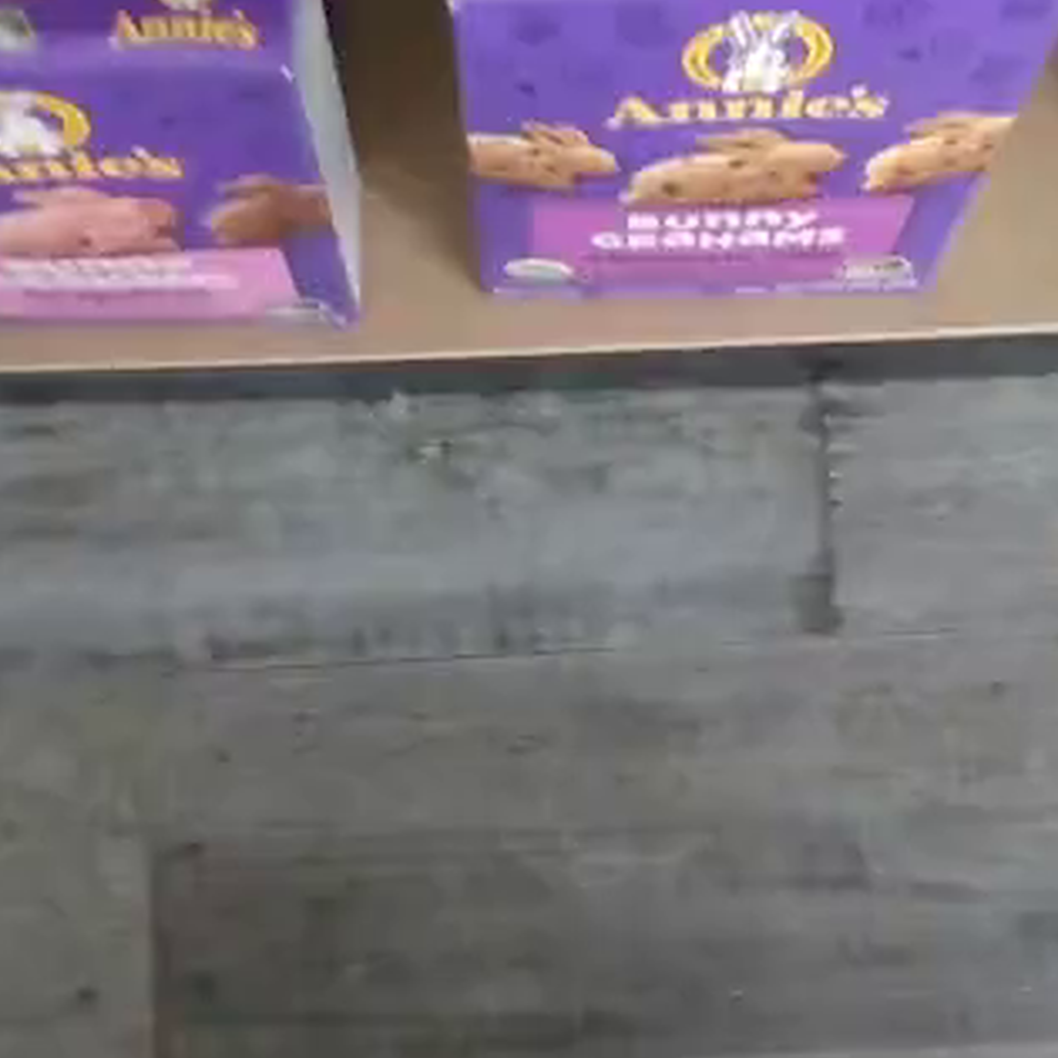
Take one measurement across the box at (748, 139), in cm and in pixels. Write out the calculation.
True size ≈ 13.6 cm
Edge pixels: (468, 139), (1002, 139)
Size in the image = 1002 − 468 = 534 px
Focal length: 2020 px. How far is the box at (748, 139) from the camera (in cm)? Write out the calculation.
Distance from the camera = focal length × true size ÷ size in the image = 2020 × 13.6 ÷ 534 = 51.4 cm
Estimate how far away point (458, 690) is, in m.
0.702
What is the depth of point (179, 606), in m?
0.709
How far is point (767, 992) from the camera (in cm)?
68.7
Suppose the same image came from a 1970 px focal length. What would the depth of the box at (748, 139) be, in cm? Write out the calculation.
Distance from the camera = focal length × true size ÷ size in the image = 1970 × 13.6 ÷ 534 = 50.2 cm
